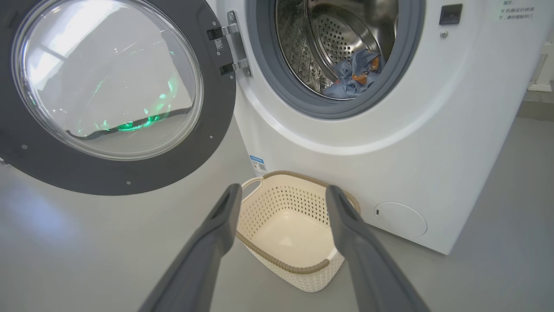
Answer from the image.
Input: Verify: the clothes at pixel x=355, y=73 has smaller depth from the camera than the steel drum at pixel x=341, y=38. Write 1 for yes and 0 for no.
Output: 1
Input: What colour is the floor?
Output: The floor is grey.
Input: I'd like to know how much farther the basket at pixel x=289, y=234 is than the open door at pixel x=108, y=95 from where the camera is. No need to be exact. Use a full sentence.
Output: The depth gap between the open door at pixel x=108, y=95 and the farther basket at pixel x=289, y=234 is 221 mm.
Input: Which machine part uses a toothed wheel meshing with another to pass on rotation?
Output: A gear
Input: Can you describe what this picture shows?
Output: A gripper reaches towards a cream basket on the floor in front of a white front-loading washing machine, whose round door is open with some fabric inside.
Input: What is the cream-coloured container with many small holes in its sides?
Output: A laundry basket
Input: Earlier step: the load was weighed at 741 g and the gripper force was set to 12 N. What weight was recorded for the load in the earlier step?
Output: The load was recorded at 741 g.
